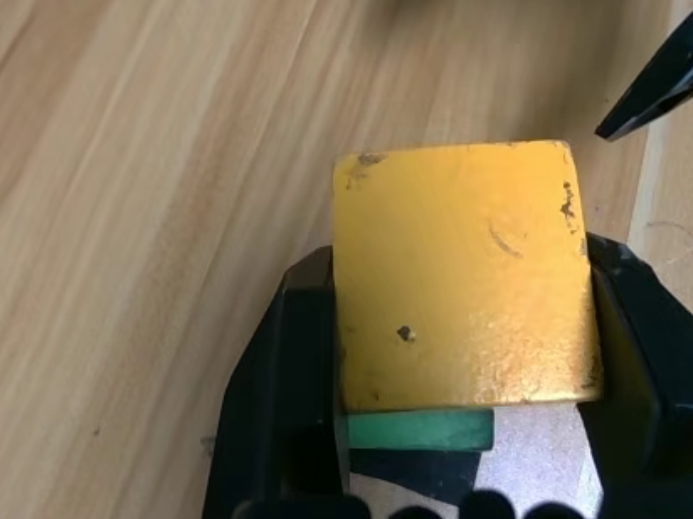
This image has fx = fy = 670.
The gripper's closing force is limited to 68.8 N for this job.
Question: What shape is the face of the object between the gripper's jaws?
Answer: It is roughly square.

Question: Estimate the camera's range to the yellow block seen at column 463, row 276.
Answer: 10.5 cm.

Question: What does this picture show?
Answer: A black gripper is around a worn yellow block, with a green piece partly visible beneath it, over a light wood-grain surface.

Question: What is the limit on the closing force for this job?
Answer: The closing force is limited to 68.8 N.

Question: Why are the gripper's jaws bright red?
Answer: The gripper's jaws aren't red; they are black.

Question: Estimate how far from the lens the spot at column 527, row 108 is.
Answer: 25.1 cm.

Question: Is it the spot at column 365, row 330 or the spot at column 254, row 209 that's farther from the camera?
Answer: The spot at column 254, row 209.

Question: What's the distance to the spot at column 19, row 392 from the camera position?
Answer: 22.6 cm.

